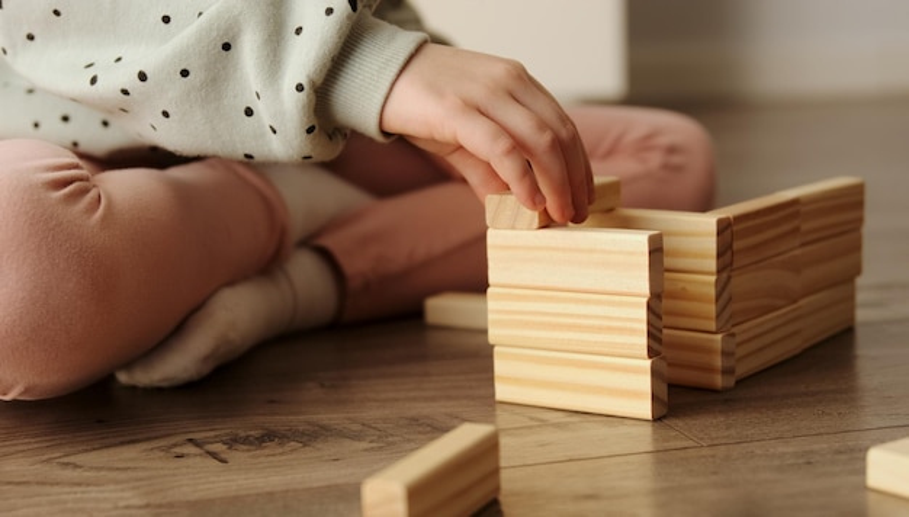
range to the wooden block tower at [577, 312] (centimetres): 81.7
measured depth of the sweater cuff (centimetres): 85.6
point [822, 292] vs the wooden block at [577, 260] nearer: wooden block at [577, 260]
